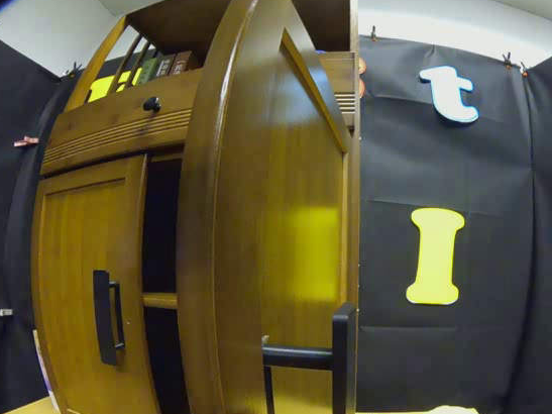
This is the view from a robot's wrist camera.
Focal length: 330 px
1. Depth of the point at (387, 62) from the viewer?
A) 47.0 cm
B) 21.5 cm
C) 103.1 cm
C) 103.1 cm
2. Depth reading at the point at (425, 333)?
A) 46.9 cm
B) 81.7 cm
B) 81.7 cm
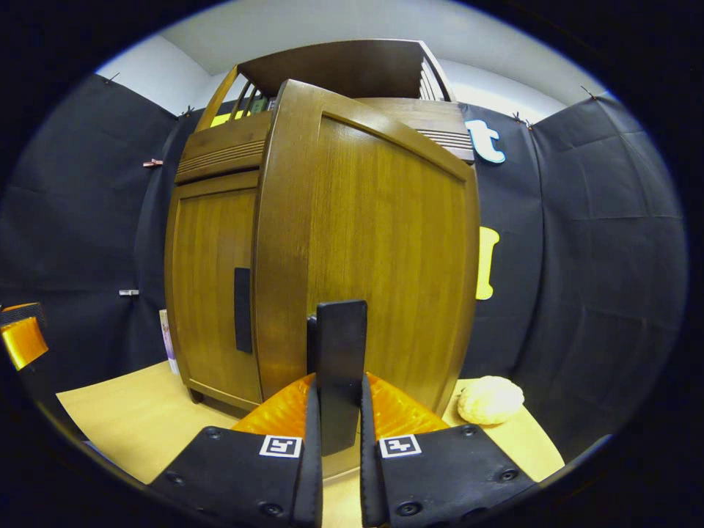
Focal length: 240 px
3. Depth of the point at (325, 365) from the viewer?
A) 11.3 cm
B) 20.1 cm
A) 11.3 cm
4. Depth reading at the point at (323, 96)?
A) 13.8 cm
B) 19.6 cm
A) 13.8 cm
